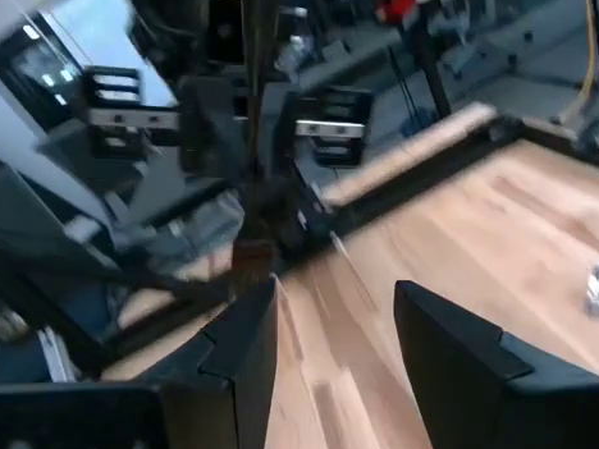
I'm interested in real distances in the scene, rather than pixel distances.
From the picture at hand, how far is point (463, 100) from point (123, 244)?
95.28 inches

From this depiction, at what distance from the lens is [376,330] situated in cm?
44.7

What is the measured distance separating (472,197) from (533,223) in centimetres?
10.0

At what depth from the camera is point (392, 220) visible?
0.596 m

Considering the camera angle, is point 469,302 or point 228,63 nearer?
point 228,63

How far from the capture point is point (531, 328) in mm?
361

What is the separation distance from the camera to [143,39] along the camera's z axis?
31.9cm

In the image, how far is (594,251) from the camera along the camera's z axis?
15.42 inches

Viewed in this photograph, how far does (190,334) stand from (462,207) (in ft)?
1.389

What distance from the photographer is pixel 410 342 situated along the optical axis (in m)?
0.093

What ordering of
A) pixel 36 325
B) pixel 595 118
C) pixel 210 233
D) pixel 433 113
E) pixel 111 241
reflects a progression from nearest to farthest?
pixel 595 118
pixel 36 325
pixel 111 241
pixel 433 113
pixel 210 233

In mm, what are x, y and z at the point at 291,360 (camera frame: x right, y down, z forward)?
(-9, 155, 474)

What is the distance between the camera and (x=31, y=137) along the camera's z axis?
303.1cm

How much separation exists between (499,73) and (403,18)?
113.3cm

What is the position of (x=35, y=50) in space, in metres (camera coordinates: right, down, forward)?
(-1.879, -1.238, 2.953)

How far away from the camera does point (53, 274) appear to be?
55.7 centimetres

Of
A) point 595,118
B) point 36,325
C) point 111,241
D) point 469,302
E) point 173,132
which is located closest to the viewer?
point 173,132

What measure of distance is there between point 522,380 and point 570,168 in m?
0.545

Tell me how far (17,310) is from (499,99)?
9.301 feet

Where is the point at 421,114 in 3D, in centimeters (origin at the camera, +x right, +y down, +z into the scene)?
(84.7, -76.0, 283.9)

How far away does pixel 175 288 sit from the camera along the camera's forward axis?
1.996ft

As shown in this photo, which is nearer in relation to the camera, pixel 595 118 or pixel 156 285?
pixel 595 118

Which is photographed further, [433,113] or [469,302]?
[433,113]
